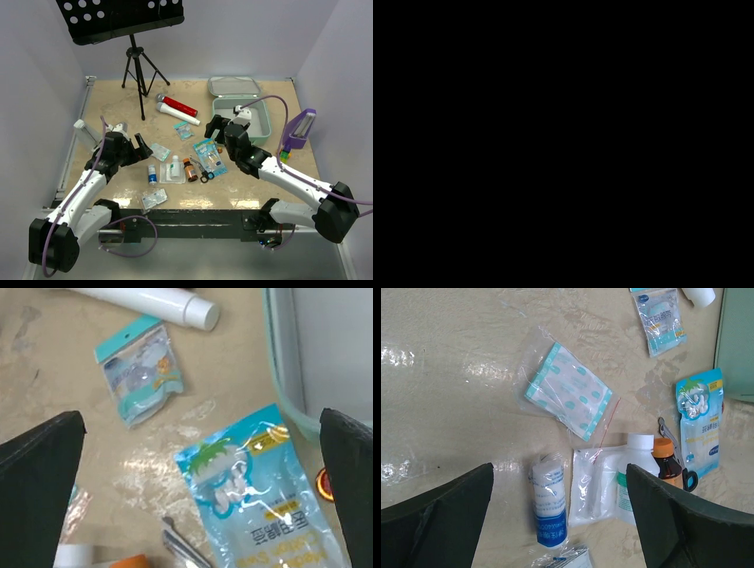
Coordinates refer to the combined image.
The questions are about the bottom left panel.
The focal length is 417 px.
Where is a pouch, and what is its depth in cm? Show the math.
Position in the image: (269, 516)
Endpoints: (215, 557), (320, 509)
Apparent size = √((320 − 215)² + (557 − 509)²) = 115 px
Actual size ≈ 8.5 cm
Distance = focal length × actual size ÷ apparent size = 417 × 8.5 ÷ 115 = 30.8 cm
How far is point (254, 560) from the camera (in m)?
0.287
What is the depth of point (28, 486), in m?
0.104
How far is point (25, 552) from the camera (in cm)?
10.3
